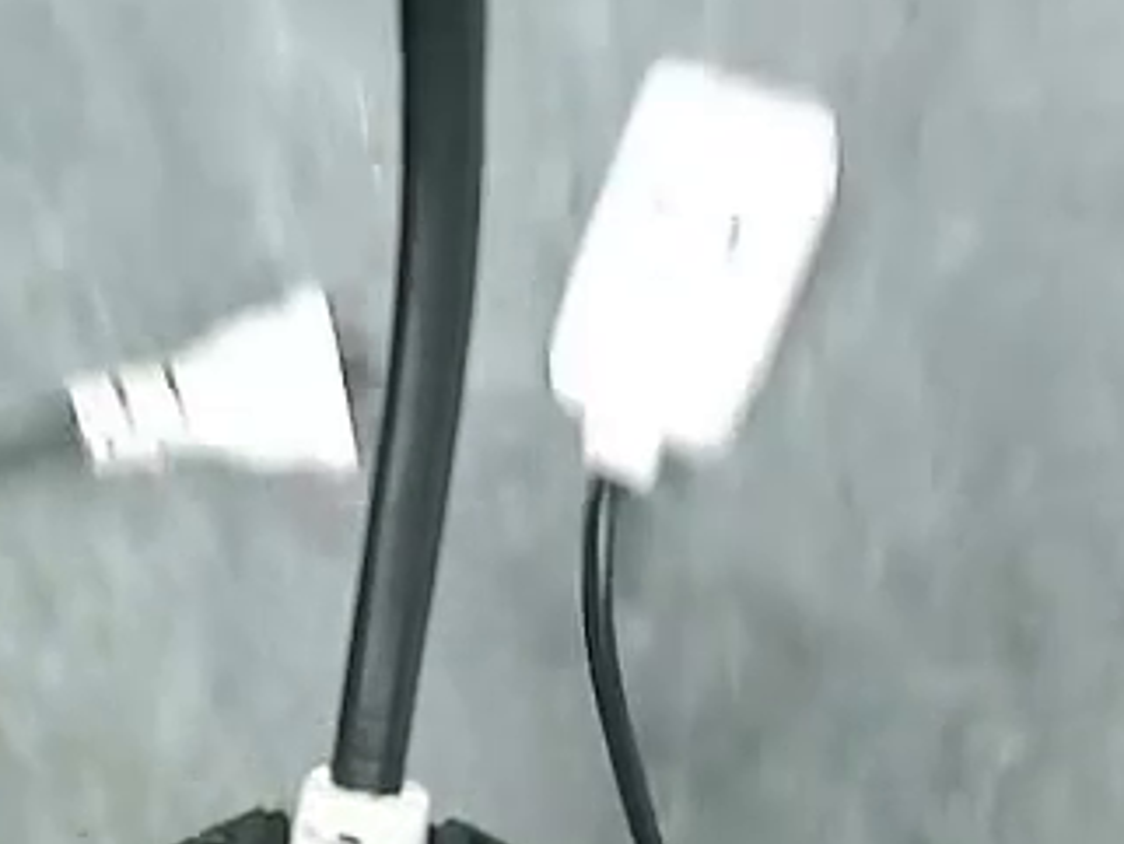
[request] 2.2 inches of clearance, enough for the white plug seen at (x=709, y=225)?
[reply] Yes
[request] How long is the white plug seen at (x=709, y=225)? Tell me briefly.
[reply] Approximately 2.6 inches.
[request] Let me know the depth of the white plug seen at (x=709, y=225). Tell me briefly.
[reply] Around 9.6 inches.
